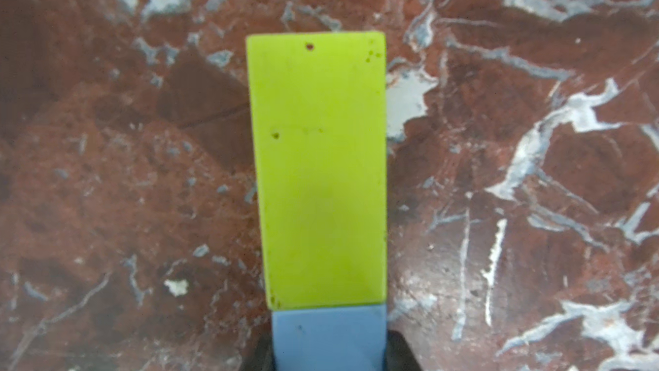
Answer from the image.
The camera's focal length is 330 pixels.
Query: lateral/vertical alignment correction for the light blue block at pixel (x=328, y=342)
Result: 1 mm to the left and 13 mm up.
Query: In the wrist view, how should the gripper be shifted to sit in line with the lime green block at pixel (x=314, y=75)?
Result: Slide 4 mm to the left and 71 mm up.
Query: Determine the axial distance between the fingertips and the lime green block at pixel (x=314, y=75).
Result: The lime green block at pixel (x=314, y=75) is 9 mm ahead.
